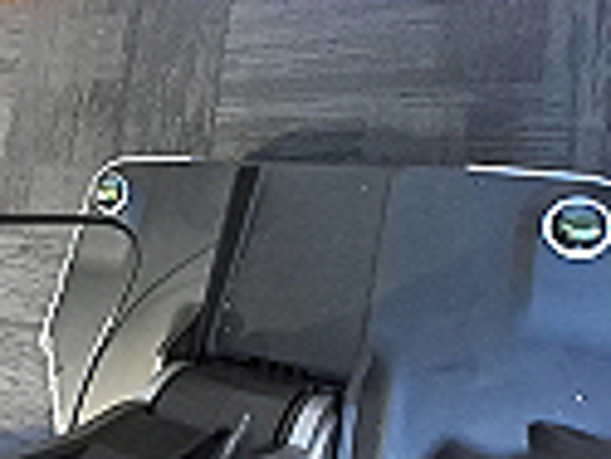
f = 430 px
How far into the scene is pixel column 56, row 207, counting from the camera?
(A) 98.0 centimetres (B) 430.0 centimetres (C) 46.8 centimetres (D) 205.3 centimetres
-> (A) 98.0 centimetres
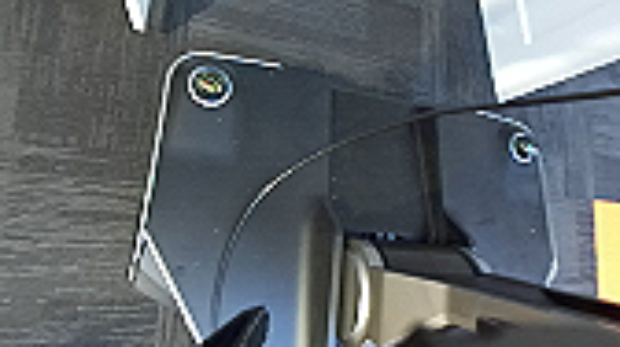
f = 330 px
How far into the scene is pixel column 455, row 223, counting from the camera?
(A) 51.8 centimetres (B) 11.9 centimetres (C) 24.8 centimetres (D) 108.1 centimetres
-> (A) 51.8 centimetres
